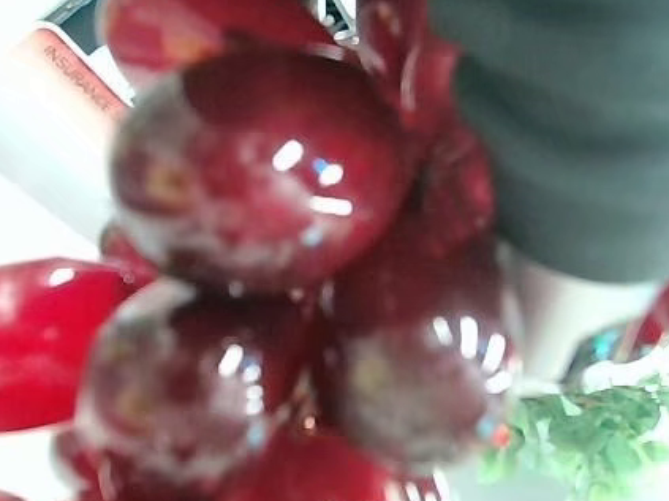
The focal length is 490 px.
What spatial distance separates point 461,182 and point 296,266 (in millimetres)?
26

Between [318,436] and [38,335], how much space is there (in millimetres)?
46

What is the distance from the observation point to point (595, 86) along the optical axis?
0.047 meters

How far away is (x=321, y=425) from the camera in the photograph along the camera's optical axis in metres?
0.071

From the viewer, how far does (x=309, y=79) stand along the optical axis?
2.48 inches

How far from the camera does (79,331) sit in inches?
3.20

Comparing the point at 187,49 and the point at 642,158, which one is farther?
the point at 187,49

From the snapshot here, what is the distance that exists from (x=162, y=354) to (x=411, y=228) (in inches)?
1.46

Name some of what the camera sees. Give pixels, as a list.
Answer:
- glossy red grapes [269, 375]

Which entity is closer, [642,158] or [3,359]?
[642,158]

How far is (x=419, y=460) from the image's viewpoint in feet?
0.221

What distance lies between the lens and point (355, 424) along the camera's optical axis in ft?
0.222

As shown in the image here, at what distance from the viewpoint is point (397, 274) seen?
0.213 ft

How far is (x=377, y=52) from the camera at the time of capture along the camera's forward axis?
0.274 feet

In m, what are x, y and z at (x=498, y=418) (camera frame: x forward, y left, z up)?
(0.067, -0.023, -0.023)

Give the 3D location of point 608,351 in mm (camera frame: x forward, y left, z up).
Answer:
(71, -40, -15)

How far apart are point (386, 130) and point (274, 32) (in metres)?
0.026
